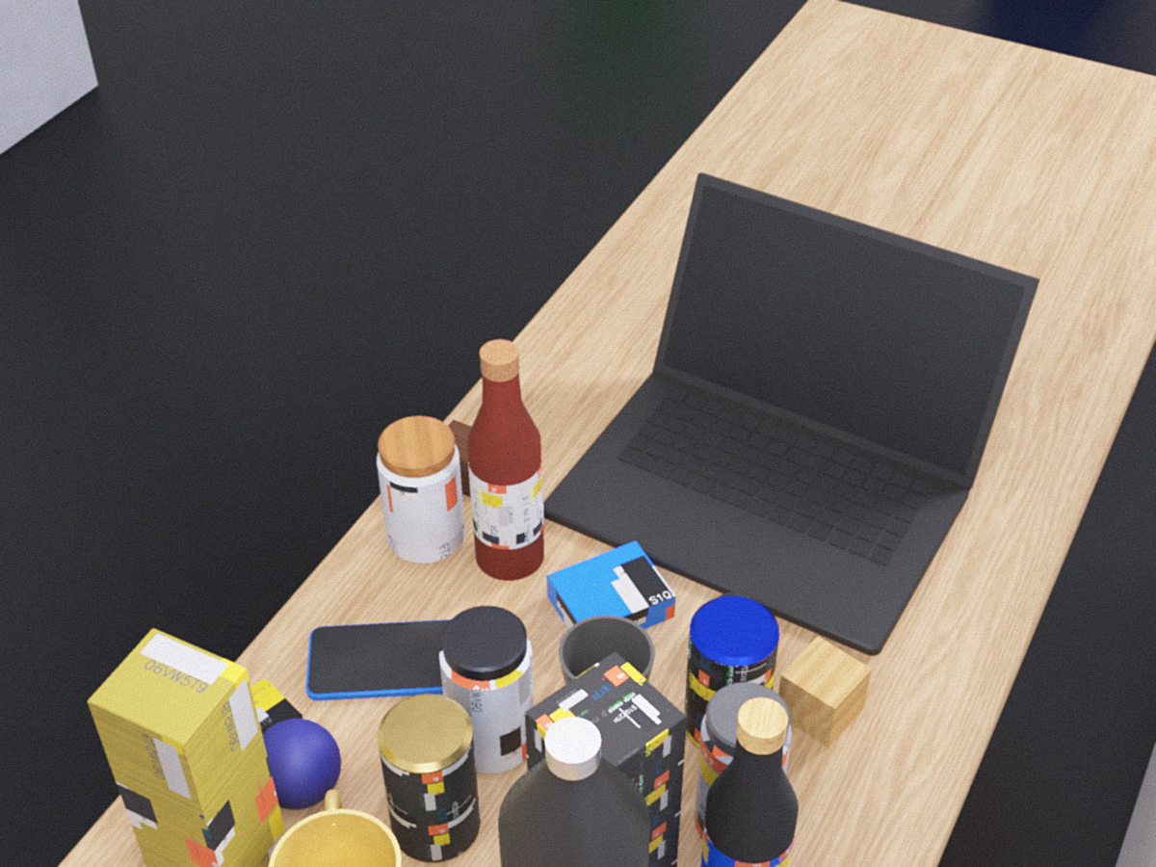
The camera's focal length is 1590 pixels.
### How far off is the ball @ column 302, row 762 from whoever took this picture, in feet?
around 3.8ft

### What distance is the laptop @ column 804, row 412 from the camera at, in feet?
around 4.8ft

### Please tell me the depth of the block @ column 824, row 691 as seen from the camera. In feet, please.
around 4.0ft

